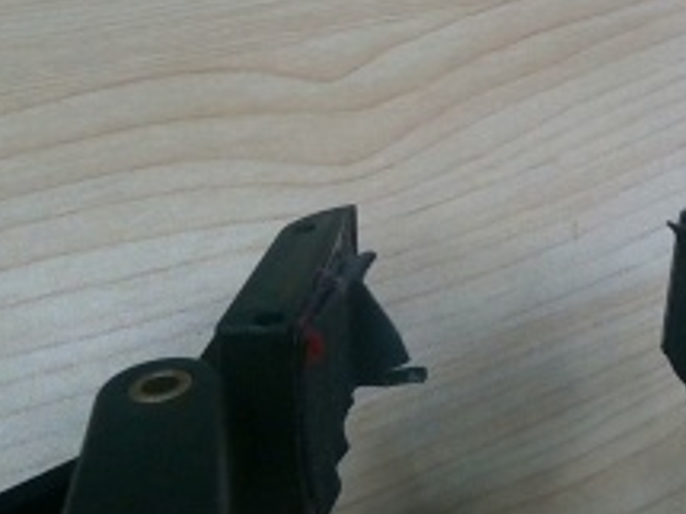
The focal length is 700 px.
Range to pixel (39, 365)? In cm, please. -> About 13.6 cm from the camera.
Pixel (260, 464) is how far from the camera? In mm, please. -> Looks like 76 mm.
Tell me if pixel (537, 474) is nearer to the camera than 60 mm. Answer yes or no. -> No
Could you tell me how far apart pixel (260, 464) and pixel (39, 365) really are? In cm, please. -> Roughly 7.5 cm.
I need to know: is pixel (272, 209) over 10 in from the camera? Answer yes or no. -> No
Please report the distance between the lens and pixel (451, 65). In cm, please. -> It's about 16.8 cm away.
